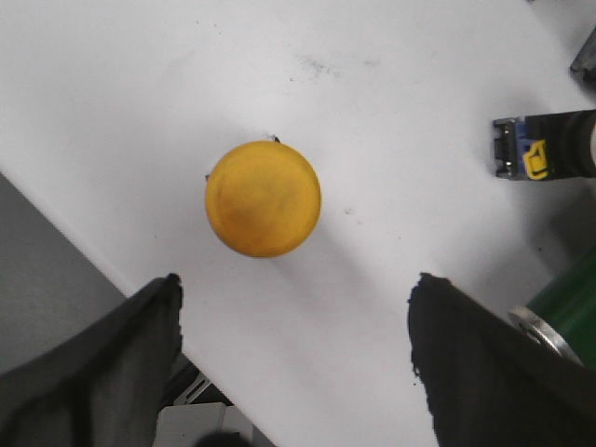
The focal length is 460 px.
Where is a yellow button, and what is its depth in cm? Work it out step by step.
Location: (264, 190)
Endpoints: (263, 141), (263, 256)
Apparent size = 256 − 141 = 115 px
Actual size ≈ 3.8 cm
Depth = focal length × actual size / apparent size = 460 × 3.8 / 115 = 15.2 cm
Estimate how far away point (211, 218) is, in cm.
14.7
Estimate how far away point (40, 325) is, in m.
0.940
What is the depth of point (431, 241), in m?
0.238
